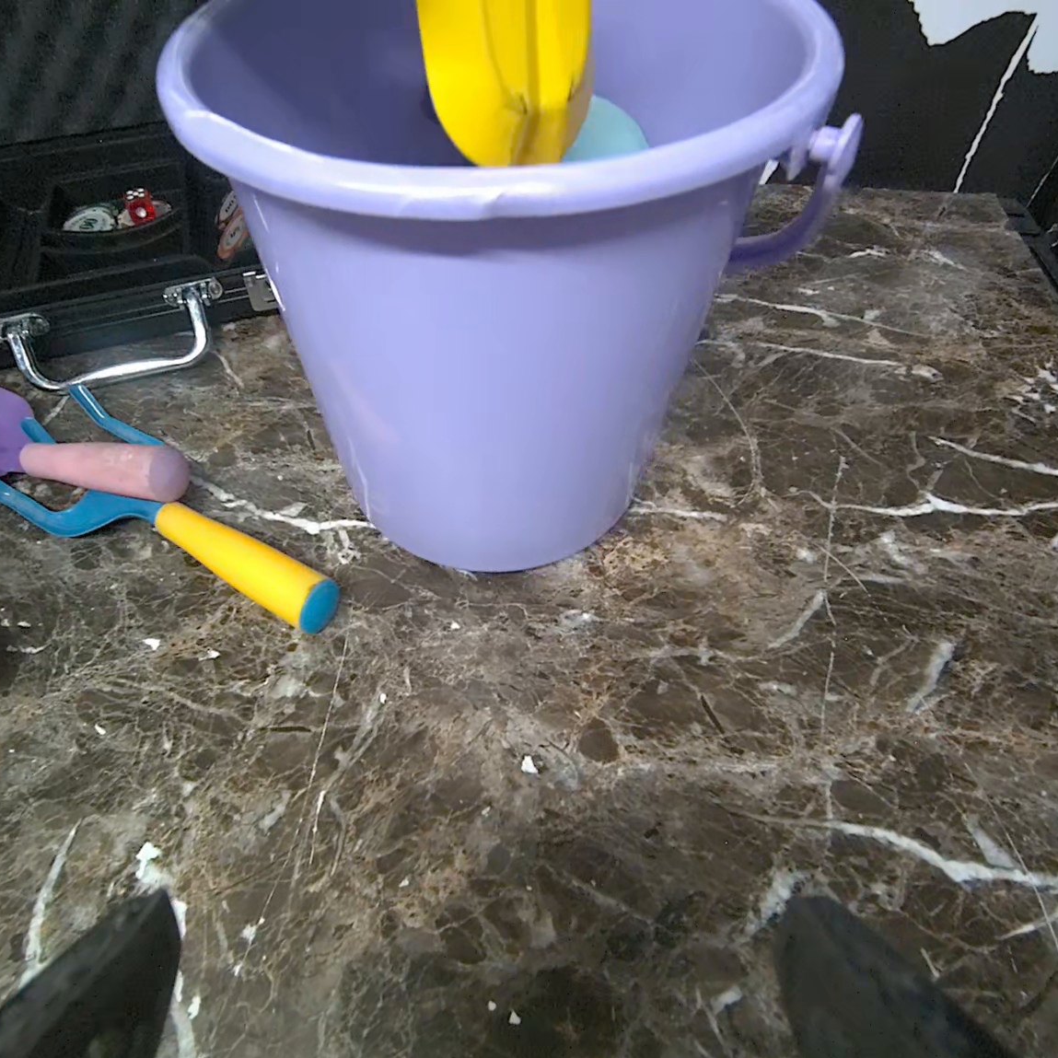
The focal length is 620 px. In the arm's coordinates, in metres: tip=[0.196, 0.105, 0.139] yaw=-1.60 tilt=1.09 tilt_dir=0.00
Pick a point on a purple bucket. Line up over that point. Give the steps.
Purple bucket: at (493, 301)
Where the gripper would land: (496, 992)
Gap right in the image ≈ 0.005 m
Gap up in the image ≈ 0.138 m
Image right, in the arm's axes = (cos(yaw), sin(yaw)) = (cos(-1.60), sin(-1.60)) = (-0.029, -1.000)
Image up, in the arm's axes = (-sin(yaw), cos(yaw)) = (1.000, -0.029)
Move = gap right · image right + gap up · image up = 0.005 · (-0.029, -1.000) + 0.138 · (1.000, -0.029) = (0.138, -0.009) m
New position = tip + move = (0.196, 0.105) + (0.138, -0.009) = (0.334, 0.096) m
Distance to move = √(0.138² + (-0.009)²) = 0.138 m
Lined up already (within 0.02 m)? 0.138 ≥ 0.02, so no
